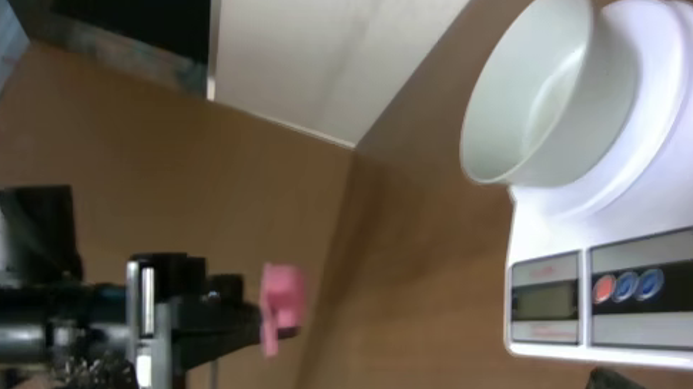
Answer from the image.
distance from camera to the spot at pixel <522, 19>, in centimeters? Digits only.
29.8
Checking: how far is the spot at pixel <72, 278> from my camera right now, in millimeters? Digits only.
316
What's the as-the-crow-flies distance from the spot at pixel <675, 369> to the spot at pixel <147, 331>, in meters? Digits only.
0.291
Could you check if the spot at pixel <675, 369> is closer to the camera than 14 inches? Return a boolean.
True
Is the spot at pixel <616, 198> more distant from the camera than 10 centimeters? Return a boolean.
True
